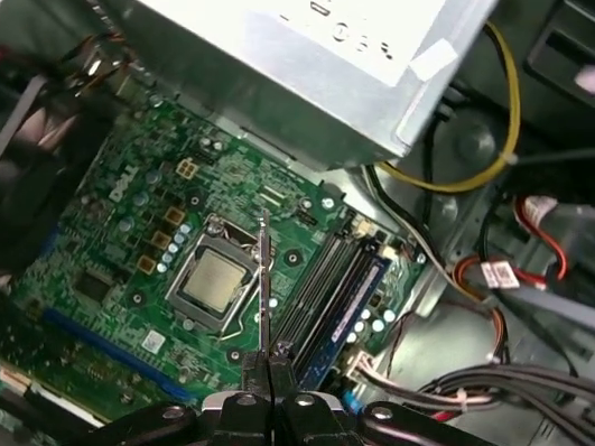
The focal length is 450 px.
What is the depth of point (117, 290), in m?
0.294
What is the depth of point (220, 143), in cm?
28.4
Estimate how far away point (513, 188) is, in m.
0.275
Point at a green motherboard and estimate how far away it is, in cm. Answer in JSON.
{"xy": [159, 221], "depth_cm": 29.3}
